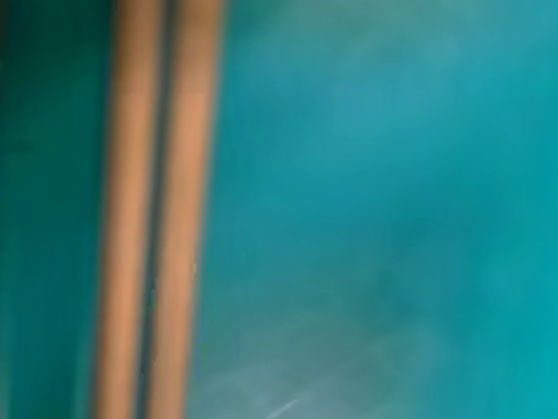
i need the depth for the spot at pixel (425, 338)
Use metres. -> About 0.155 metres.
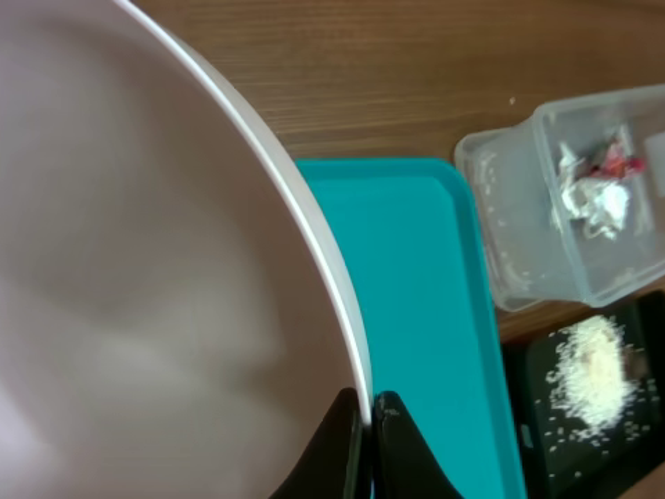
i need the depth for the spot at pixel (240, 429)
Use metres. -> About 0.140 metres.
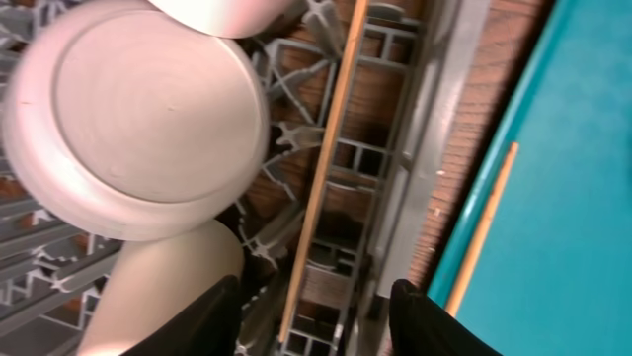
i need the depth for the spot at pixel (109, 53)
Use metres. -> About 0.121 metres.
